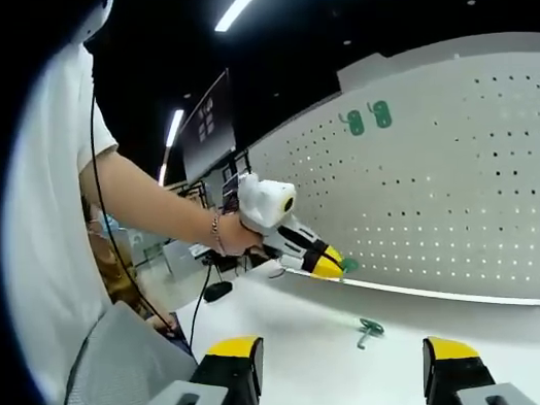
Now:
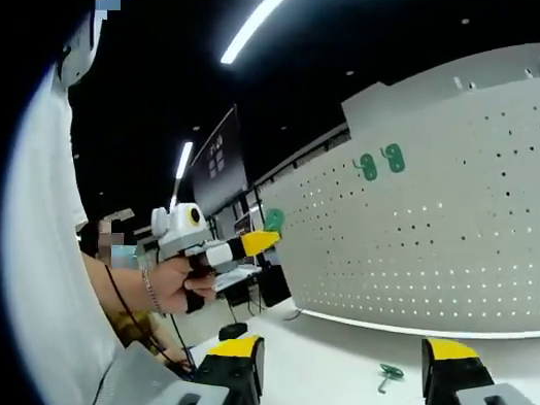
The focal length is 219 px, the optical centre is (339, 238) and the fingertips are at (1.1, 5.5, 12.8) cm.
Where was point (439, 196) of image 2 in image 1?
[425, 154]
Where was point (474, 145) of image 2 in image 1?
[463, 106]
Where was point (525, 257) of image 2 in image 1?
[511, 220]
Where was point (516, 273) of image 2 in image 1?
[502, 235]
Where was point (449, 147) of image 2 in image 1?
[438, 107]
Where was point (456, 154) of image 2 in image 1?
[444, 113]
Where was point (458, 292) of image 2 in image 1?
[441, 250]
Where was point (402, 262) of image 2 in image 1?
[385, 217]
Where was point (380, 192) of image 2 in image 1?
[366, 147]
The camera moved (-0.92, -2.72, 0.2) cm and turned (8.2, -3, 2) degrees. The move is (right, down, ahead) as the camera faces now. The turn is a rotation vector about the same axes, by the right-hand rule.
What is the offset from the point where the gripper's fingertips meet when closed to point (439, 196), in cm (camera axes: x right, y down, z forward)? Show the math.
Match in image 1: (425, 154)
Lens distortion: too large to triangulate
Depth ≈ 29.0 cm
Right of the camera ≈ 14.6 cm
Down from the camera ≈ -6.1 cm
Offset = (right, down, depth) - fingertips = (14.6, -6.1, 29.0) - (1.1, 5.5, 12.8) = (13.5, -11.6, 16.2) cm
Is that point where the fingertips would close? no
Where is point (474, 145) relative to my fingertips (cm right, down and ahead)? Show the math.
Match in image 1: (463, 106)
Lens distortion: too large to triangulate
Depth ≈ 23.3 cm
Right of the camera ≈ 18.2 cm
Down from the camera ≈ -12.4 cm
Offset = (right, down, depth) - fingertips = (18.2, -12.4, 23.3) - (1.1, 5.5, 12.8) = (17.1, -17.9, 10.5) cm
Is that point where the fingertips would close? no
